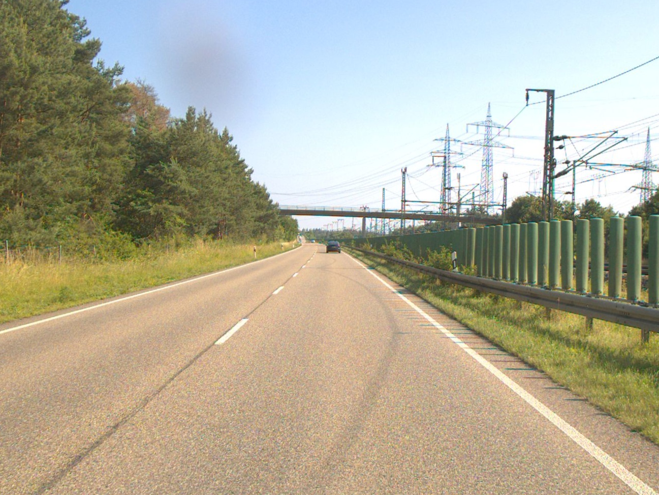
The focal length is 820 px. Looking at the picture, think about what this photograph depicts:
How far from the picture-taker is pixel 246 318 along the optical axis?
1627 centimetres

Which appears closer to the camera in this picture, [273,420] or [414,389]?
[273,420]

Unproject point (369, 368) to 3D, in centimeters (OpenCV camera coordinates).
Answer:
(48, 141, 1001)

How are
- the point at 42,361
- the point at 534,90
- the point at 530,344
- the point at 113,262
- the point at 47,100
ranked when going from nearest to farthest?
the point at 42,361, the point at 530,344, the point at 47,100, the point at 113,262, the point at 534,90

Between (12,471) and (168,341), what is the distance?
7.18 m

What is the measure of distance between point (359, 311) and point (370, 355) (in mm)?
6832

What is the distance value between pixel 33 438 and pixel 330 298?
1584cm

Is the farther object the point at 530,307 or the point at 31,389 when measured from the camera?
the point at 530,307

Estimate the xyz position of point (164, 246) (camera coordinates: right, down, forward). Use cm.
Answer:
(-974, -4, 4880)

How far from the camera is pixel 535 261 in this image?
16.8m

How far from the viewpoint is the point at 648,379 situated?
8.85 m

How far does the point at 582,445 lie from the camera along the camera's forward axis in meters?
6.32

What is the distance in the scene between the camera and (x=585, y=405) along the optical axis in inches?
310

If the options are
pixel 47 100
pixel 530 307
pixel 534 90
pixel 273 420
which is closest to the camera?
pixel 273 420

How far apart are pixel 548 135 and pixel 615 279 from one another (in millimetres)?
37007

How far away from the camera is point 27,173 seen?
99.6 feet

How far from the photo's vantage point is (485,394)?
329 inches

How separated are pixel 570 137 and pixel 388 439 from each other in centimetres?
4522

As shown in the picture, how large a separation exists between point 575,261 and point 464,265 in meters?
7.01

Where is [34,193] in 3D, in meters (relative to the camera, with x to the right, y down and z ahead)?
(-11.56, -2.01, 32.54)

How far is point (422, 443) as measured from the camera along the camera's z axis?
6338 mm

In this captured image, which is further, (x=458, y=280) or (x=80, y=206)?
(x=80, y=206)

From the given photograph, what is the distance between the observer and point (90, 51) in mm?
44985
